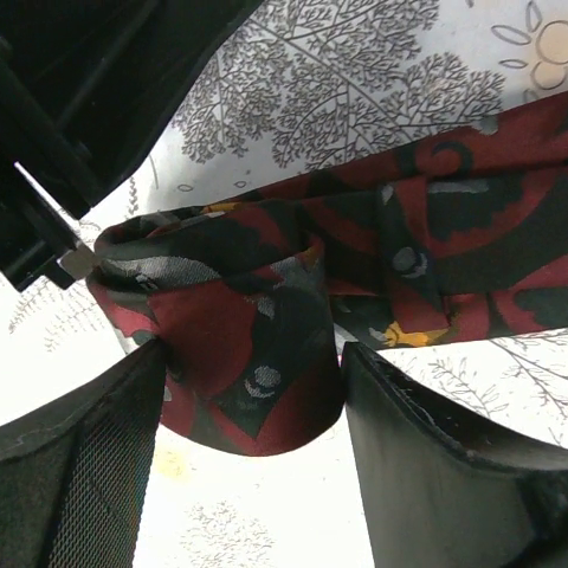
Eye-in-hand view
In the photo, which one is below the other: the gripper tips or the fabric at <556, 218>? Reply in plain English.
The gripper tips appear below the fabric at <556, 218> in the photo.
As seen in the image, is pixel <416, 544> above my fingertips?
No.
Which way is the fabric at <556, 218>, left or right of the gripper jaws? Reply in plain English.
To bring the tool in line with the fabric at <556, 218>, nudge it right.
